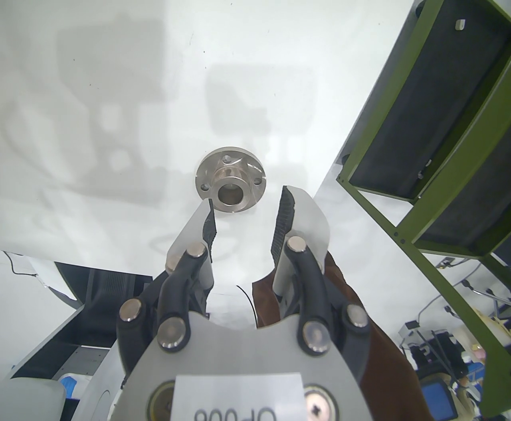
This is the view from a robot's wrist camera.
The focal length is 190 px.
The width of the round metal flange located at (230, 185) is 0.055 m.
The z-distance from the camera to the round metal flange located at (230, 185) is 0.145 m.
